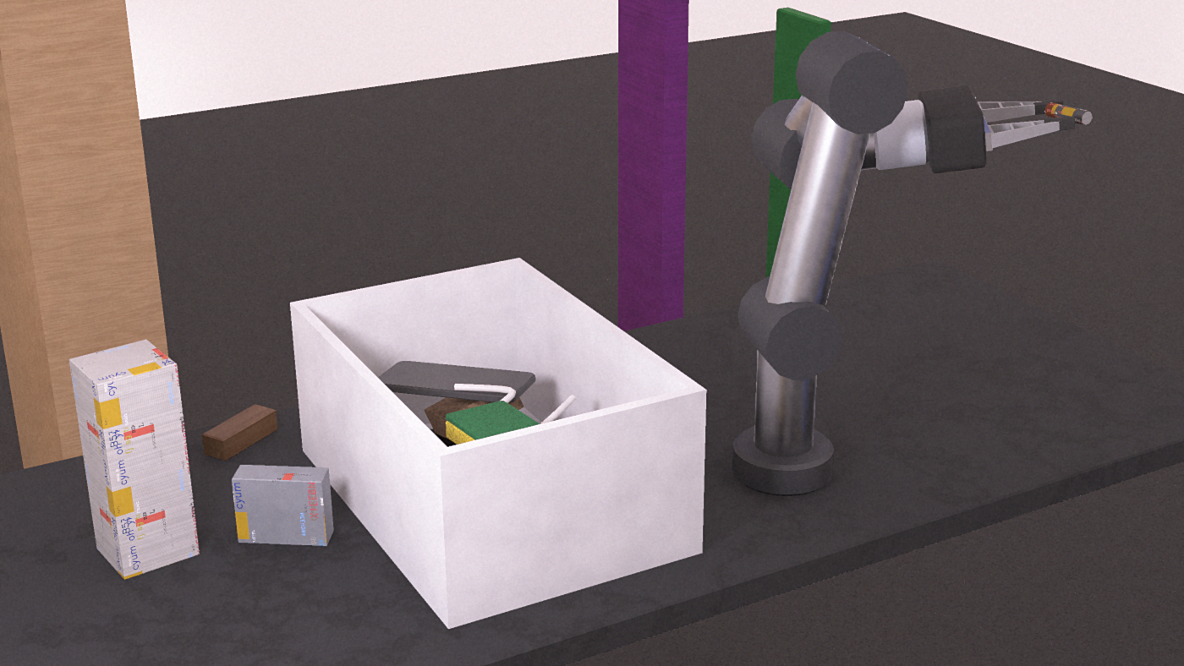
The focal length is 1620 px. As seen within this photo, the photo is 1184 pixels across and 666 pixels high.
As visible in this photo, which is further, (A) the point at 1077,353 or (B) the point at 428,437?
(A) the point at 1077,353

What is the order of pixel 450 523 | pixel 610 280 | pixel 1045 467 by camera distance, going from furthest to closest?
pixel 610 280 → pixel 1045 467 → pixel 450 523

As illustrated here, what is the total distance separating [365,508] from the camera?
1.555 metres

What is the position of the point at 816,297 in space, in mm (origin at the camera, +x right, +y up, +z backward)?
(216, 35, -1559)

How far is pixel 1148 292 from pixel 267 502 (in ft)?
11.265

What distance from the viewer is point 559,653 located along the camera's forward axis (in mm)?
1399

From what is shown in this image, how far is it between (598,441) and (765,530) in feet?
0.776

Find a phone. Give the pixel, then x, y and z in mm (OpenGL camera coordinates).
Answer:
[452,375], at (-143, -44, -1656)

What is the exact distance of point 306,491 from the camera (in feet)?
4.965

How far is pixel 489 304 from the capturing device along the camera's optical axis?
5.738ft

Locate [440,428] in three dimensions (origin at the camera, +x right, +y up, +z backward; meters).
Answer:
(-0.158, -0.099, -1.688)

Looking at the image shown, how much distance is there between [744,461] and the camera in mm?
1625

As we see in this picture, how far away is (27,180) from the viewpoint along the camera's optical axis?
2592mm

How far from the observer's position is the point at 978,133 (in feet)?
5.053

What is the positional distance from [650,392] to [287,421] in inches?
18.36

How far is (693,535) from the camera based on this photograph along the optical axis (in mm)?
1509

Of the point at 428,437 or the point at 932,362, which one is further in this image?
the point at 932,362

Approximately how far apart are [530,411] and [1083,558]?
1754mm

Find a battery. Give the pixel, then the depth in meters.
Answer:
(1068, 111), 1.572 meters
